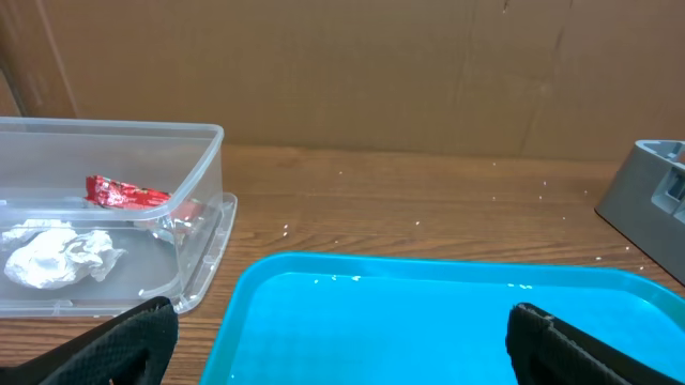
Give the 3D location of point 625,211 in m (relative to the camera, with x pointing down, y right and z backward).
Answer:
(0.022, 0.357, -0.437)

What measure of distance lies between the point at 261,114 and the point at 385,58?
225 mm

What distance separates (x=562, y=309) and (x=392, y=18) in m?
0.44

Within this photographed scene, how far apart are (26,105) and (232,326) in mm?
608

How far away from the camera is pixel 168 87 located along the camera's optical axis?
567mm

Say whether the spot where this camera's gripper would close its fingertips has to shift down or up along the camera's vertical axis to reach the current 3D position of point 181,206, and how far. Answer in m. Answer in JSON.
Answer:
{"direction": "up", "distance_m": 0.024}

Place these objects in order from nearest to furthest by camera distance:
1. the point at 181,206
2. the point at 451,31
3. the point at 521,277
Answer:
the point at 181,206, the point at 521,277, the point at 451,31

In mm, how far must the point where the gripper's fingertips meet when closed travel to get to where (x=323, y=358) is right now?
192

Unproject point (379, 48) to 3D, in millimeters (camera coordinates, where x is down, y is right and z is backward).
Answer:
(-225, 54, -536)

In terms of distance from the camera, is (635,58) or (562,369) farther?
(635,58)

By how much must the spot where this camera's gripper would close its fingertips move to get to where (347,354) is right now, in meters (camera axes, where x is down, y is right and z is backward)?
(0.090, 0.003, -0.173)

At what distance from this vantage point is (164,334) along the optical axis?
89mm

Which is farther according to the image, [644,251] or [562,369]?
[644,251]

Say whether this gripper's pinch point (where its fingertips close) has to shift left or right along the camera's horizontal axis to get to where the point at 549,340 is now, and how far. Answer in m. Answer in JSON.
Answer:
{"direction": "right", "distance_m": 0.047}

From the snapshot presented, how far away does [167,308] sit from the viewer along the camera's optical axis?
0.299ft

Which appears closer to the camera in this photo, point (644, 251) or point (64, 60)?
point (644, 251)

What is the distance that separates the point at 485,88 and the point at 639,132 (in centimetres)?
30.4

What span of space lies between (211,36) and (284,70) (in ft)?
0.39

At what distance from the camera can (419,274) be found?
13.55 inches

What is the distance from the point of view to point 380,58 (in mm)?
544

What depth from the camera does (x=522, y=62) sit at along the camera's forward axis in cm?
54.9

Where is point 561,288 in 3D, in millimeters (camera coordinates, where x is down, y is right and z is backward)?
(94, 216, -344)

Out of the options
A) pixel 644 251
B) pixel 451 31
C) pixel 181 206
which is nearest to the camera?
pixel 181 206

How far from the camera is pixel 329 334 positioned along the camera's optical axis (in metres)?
0.28

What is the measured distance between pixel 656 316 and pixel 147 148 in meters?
0.54

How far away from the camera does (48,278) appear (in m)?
0.28

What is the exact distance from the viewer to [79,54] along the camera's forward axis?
0.54m
